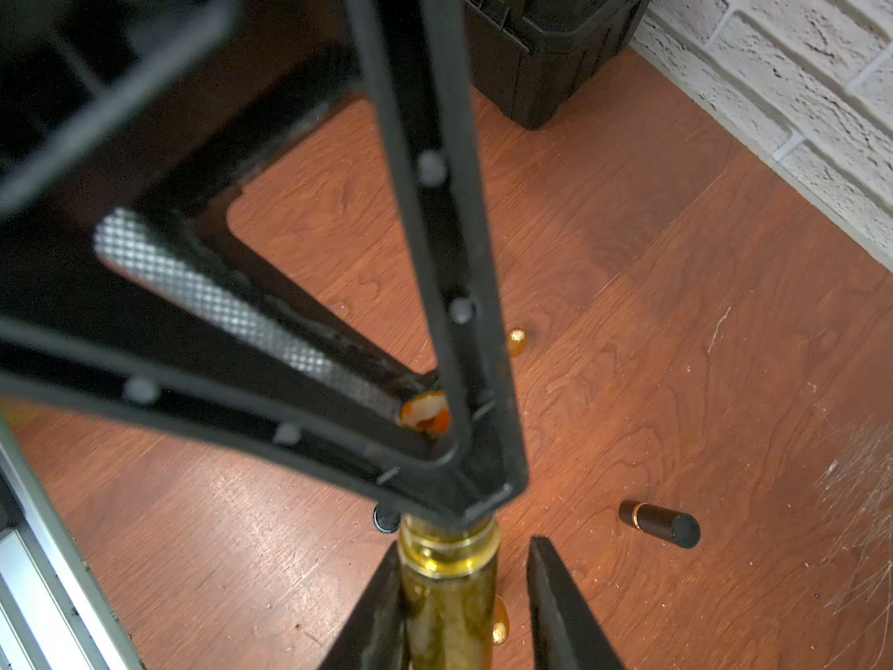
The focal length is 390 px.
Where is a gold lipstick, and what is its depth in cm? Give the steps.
Pixel: (451, 608)
Opposite edges: (406, 604), (495, 608)
Apparent span = √((495 − 406)² + (608 − 604)²) = 89 px
Physical span ≈ 1.8 cm
Distance from the camera = focal length × physical span ÷ apparent span = 390 × 1.8 ÷ 89 = 7.9 cm
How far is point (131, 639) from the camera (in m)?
0.289
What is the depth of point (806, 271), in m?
0.392
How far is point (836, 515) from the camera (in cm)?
33.4
